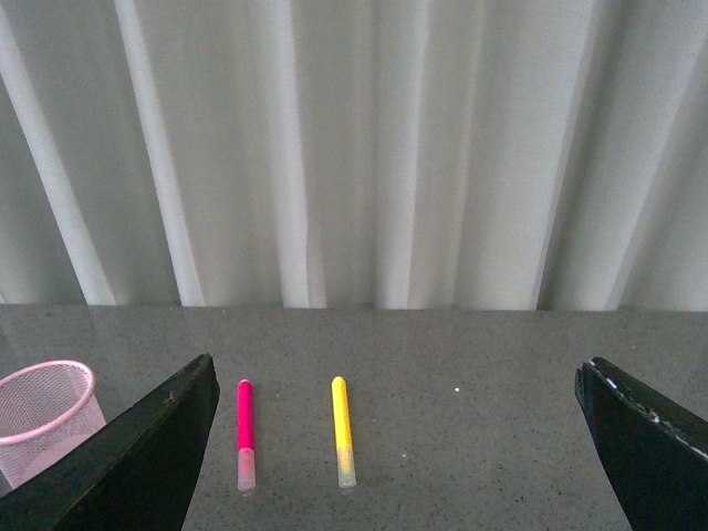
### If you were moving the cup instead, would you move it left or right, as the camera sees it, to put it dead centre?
right

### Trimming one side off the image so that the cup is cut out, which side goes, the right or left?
left

